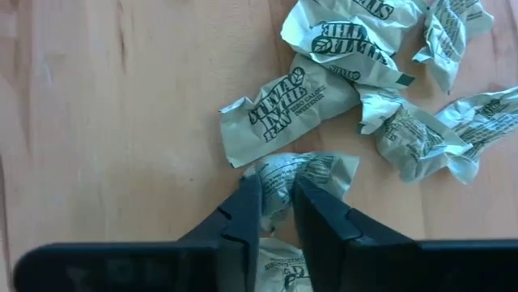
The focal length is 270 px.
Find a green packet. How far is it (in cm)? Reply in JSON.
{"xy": [310, 96], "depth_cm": 10.9}
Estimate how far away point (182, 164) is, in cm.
10.9
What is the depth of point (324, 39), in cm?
10.4
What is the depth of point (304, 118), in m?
0.109
